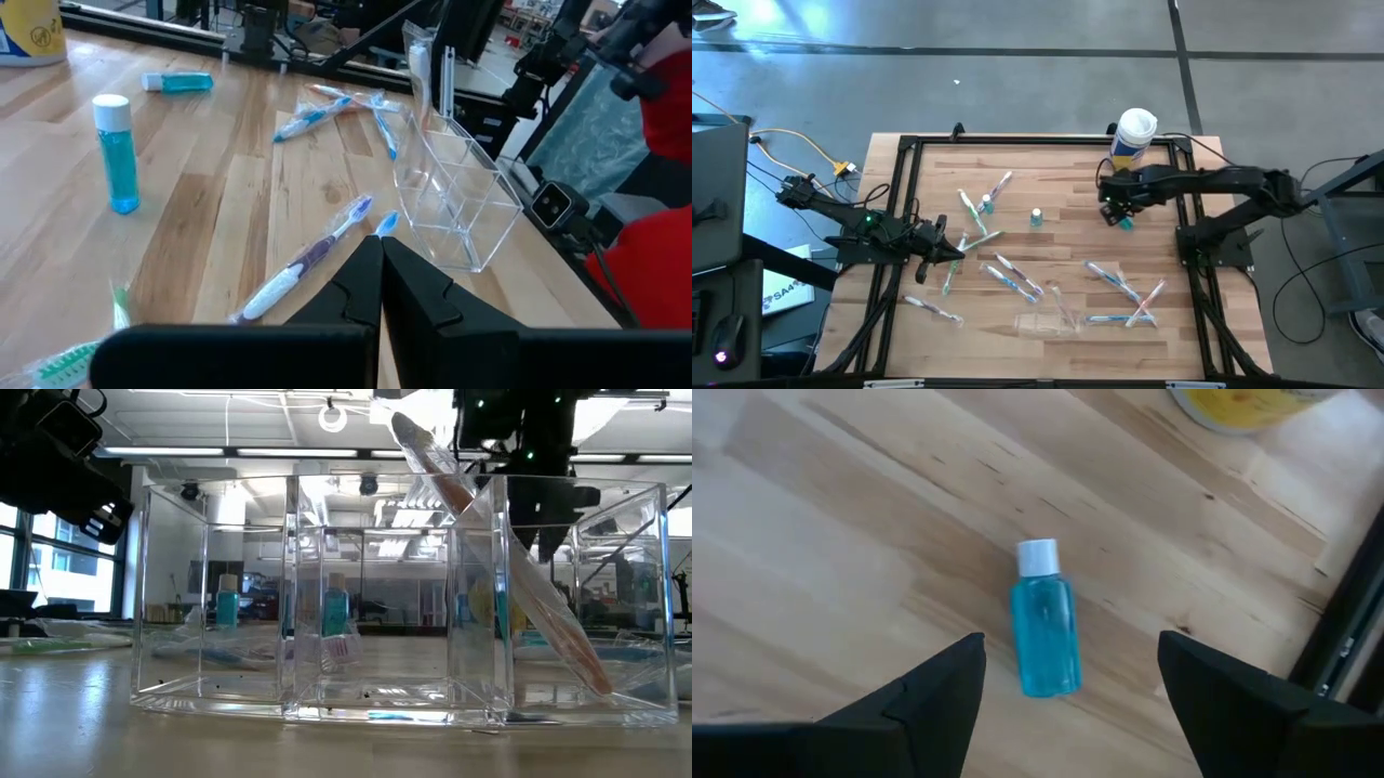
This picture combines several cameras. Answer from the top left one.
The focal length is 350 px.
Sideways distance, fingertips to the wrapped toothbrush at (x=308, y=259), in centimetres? Roughly 4.4 cm left.
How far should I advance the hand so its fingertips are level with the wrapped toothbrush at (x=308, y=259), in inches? Looks like 6.5 in.
